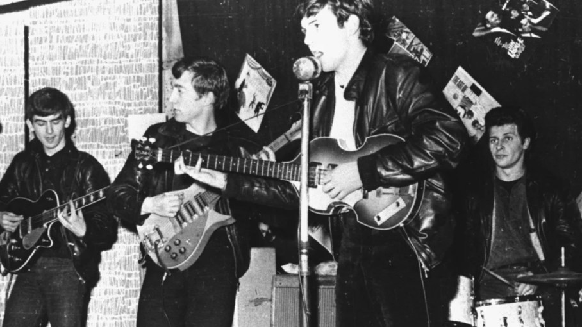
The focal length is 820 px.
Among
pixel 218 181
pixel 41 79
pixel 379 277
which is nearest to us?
pixel 379 277

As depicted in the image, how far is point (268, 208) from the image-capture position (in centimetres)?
454

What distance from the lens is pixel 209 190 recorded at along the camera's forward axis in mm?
4317

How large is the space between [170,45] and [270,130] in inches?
30.6

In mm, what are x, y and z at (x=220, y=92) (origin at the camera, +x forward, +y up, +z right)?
(4536, 396, -393)

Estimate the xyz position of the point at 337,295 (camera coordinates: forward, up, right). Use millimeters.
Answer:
(3603, -583, 205)

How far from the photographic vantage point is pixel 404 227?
12.2ft

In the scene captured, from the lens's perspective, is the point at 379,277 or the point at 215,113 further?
the point at 215,113

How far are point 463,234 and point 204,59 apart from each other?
1783 millimetres

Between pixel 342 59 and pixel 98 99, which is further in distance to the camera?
pixel 98 99

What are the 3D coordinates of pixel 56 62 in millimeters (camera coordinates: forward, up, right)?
(4818, 594, -1383)

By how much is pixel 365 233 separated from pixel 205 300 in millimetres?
997

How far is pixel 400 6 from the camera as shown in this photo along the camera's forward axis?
15.8ft

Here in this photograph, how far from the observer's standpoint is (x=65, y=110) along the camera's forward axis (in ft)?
15.6

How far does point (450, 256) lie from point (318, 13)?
4.51 ft

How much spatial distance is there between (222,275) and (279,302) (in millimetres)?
328

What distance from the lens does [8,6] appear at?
486 centimetres

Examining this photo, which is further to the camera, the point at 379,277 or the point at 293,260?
the point at 293,260

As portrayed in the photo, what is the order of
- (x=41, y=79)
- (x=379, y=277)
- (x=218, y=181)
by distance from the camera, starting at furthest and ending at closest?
(x=41, y=79) → (x=218, y=181) → (x=379, y=277)

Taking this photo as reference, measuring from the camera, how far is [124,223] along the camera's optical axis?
4665 millimetres

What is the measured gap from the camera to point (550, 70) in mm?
4769

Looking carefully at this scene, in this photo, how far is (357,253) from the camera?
362 centimetres

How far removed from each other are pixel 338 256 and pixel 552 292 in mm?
1409
